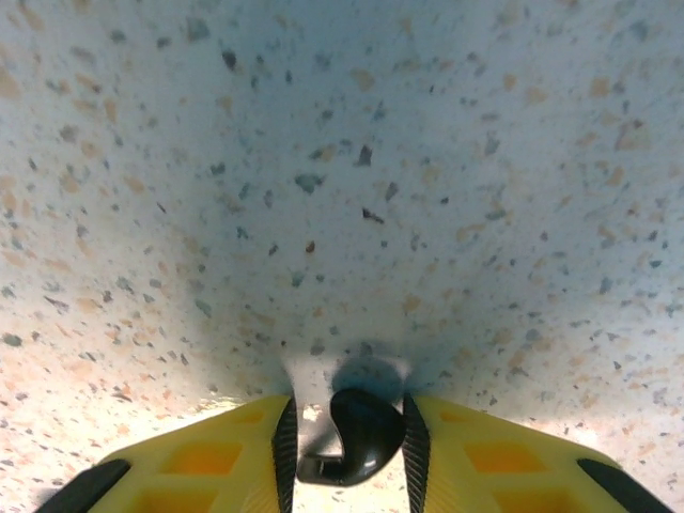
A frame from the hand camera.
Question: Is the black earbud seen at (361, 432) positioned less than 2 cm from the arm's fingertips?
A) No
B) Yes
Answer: B

